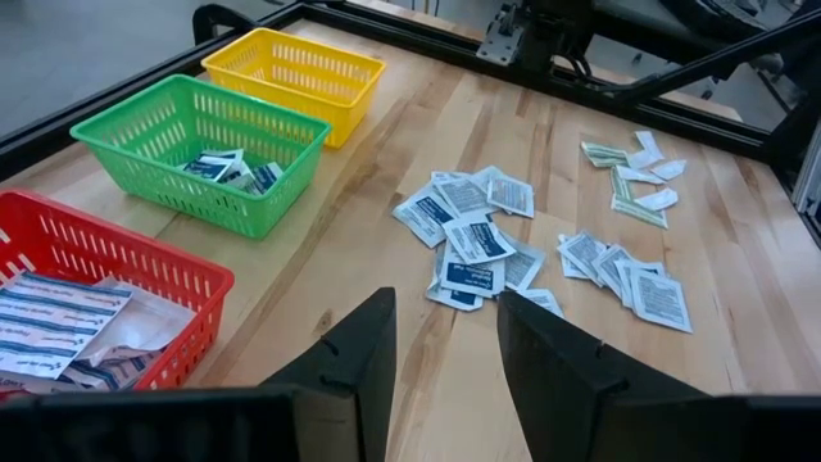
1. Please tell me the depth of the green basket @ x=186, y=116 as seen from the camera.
0.37 meters
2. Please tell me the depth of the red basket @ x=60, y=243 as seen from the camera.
0.25 meters
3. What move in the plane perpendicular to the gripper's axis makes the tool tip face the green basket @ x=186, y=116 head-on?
0.22 meters left / 0.03 meters up
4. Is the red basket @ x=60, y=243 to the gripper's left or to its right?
left
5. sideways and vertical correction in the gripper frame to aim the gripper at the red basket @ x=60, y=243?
0.23 meters left / 0.04 meters down
